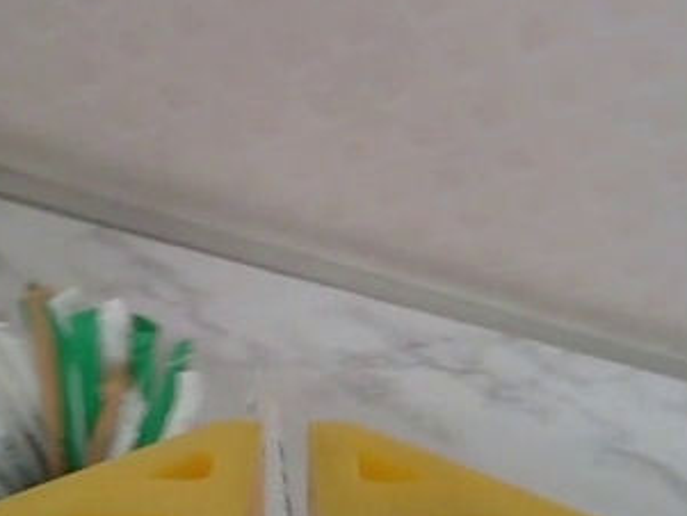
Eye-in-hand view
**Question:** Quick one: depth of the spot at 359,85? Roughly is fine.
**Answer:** 0.55 m

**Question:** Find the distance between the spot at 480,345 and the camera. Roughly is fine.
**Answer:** 0.69 m

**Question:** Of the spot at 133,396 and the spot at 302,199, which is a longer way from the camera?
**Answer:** the spot at 302,199

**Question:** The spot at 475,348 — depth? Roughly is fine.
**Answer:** 0.69 m

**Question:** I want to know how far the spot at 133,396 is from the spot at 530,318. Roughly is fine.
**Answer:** 0.41 m

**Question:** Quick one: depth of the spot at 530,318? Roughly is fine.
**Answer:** 0.72 m

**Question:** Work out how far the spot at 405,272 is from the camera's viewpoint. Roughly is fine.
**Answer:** 0.70 m

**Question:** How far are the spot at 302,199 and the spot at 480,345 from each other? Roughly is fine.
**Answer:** 0.18 m

